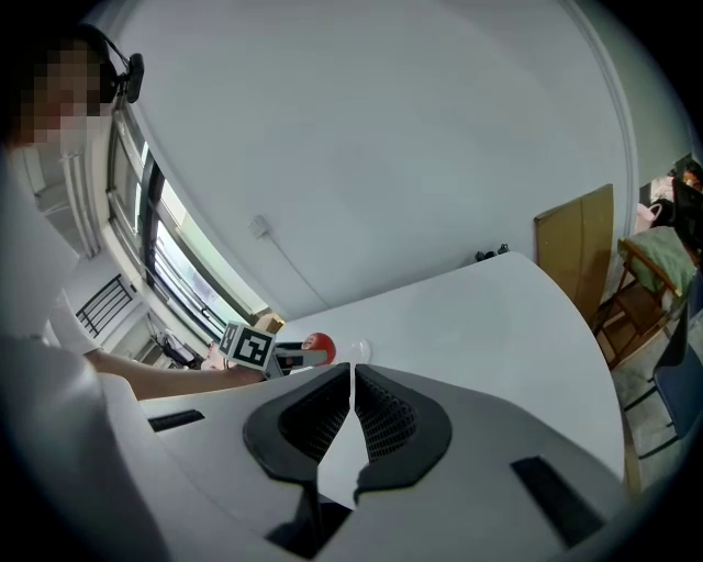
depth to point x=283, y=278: 815 mm
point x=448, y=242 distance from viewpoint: 562 mm
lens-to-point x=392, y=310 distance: 505 mm
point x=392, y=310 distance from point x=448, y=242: 337 mm
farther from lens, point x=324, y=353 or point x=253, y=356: Point x=324, y=353
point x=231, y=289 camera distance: 1455 mm
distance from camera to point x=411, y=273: 671 mm
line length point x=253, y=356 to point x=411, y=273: 616 mm
